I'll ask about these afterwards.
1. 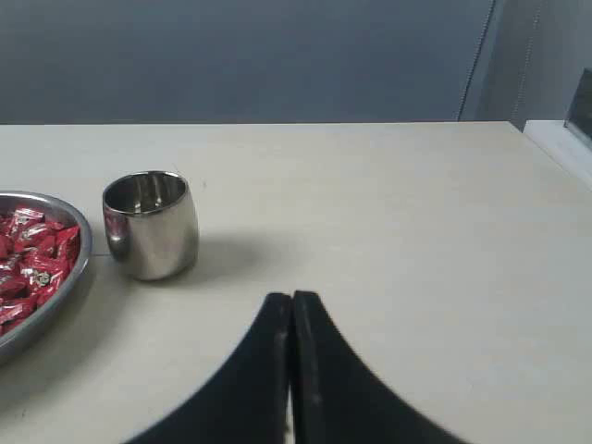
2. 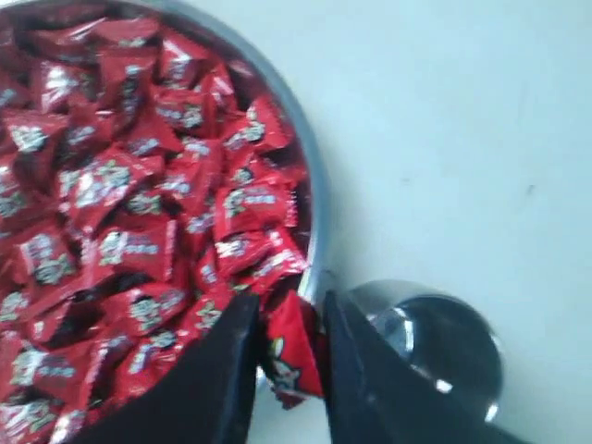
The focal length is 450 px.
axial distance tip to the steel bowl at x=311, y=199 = 11.6 centimetres.
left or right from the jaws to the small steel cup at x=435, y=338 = Right.
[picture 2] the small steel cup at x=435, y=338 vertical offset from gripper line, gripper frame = 7.1 centimetres down.
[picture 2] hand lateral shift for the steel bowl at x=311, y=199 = 1.0 centimetres right.
